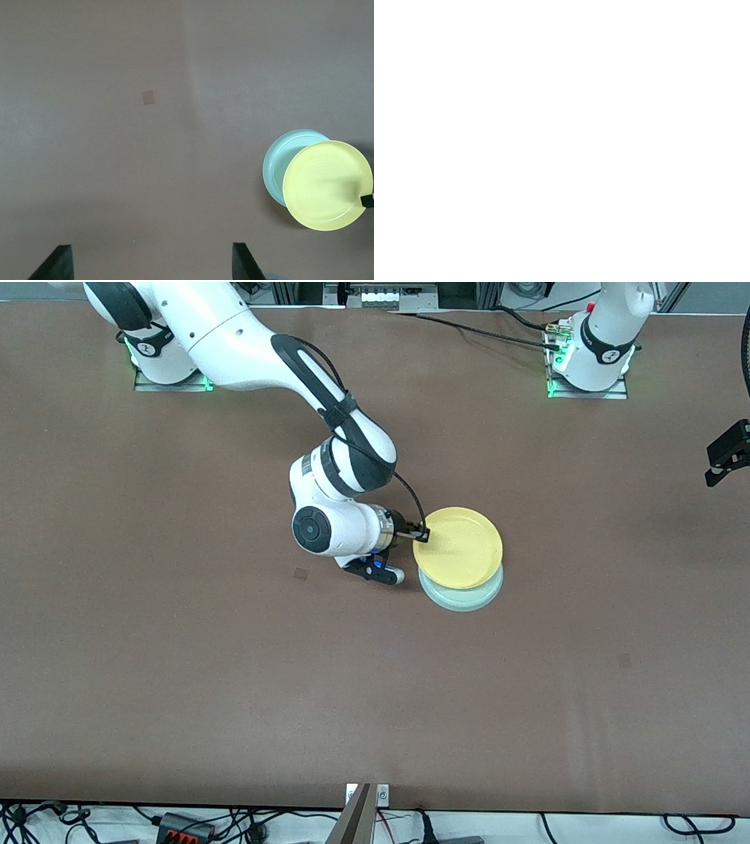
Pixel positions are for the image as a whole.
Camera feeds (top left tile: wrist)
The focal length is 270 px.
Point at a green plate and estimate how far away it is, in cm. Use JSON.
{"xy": [278, 163], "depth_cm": 57.3}
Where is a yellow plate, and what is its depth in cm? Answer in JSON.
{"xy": [326, 184], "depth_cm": 49.8}
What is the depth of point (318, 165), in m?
0.49
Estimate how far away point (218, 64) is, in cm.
59.1
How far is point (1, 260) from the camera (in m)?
0.59
